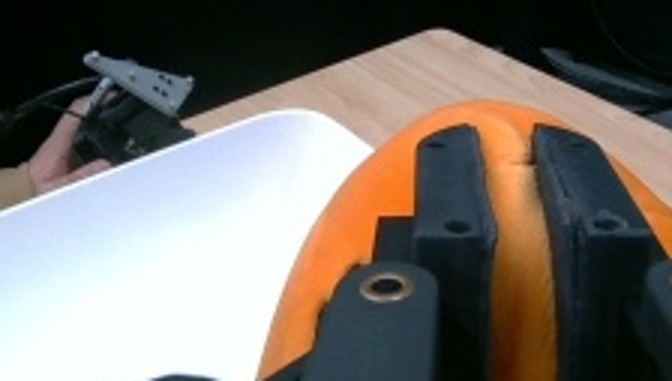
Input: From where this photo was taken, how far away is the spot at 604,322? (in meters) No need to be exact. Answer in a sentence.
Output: Along the camera's viewing axis, the spot at 604,322 is 0.08 m out.
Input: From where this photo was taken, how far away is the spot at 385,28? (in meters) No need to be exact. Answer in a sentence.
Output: Along the camera's viewing axis, the spot at 385,28 is 1.61 m out.
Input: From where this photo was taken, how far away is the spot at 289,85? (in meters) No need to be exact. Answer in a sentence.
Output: Along the camera's viewing axis, the spot at 289,85 is 0.75 m out.
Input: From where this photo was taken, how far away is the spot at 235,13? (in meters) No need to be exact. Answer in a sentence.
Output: Along the camera's viewing axis, the spot at 235,13 is 1.39 m out.
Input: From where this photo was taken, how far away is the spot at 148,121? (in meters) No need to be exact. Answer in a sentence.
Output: Along the camera's viewing axis, the spot at 148,121 is 0.52 m out.
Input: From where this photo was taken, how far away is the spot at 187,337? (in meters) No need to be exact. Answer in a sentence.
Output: Along the camera's viewing axis, the spot at 187,337 is 0.43 m out.
